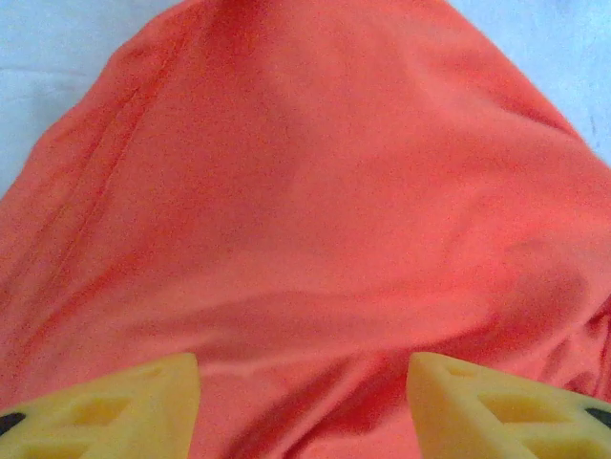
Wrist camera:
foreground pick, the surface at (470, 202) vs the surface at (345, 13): The surface at (345, 13).
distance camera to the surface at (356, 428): 0.139 metres.
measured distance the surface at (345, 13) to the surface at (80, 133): 0.085 metres.
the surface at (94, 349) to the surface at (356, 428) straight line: 0.095 metres.
